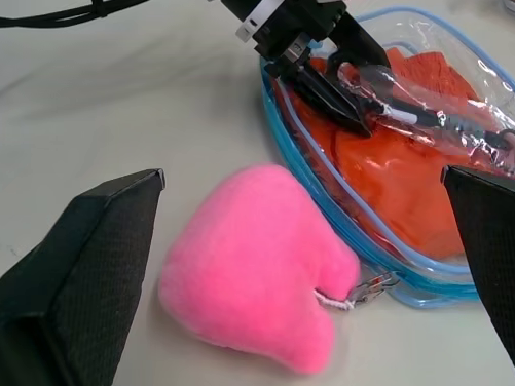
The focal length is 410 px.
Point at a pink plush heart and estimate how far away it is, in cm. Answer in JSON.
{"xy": [247, 265], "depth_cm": 17.5}
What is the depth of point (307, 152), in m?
0.26
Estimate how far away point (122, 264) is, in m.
0.07
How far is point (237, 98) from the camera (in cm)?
33.5
